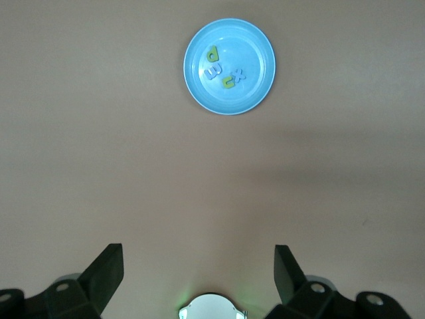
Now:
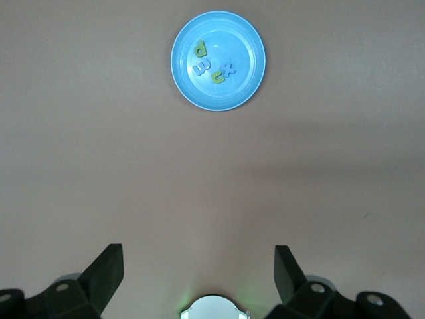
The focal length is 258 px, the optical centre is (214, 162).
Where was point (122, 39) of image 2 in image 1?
[137, 41]
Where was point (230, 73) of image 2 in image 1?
[240, 78]
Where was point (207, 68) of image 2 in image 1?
[218, 73]
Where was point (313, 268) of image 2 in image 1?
[312, 270]
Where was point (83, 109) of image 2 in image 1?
[95, 106]
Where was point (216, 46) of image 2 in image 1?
[228, 52]
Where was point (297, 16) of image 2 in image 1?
[308, 27]
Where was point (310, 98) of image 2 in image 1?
[316, 106]
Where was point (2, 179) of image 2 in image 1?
[12, 171]
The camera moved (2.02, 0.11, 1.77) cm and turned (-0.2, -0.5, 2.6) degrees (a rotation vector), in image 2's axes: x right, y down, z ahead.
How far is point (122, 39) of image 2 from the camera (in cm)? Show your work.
In image 1: (137, 41)
Lens distortion: small
Corrected for the turn = (137, 41) rotated by (0.2, 0.5, -2.6) degrees = (134, 44)
Disparity in x = 134 − 122 = 12 px
Pixels from centre = 134 − 214 = -80 px
Depth = (focal length × move right − pixels from centre × move ahead) / disparity = (258 × 2.02 − (-80) × 1.77) / 12 = (521.16 − (-141.6)) / 12 = 662.76 / 12 = 55.2 cm
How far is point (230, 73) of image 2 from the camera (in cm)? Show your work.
In image 1: (240, 78)
Lens distortion: small
Corrected for the turn = (240, 78) rotated by (0.2, 0.5, -2.6) degrees = (238, 76)
Disparity in x = 238 − 230 = 8 px, too small to triangulate
Depth by eye ≈ 56.2 cm
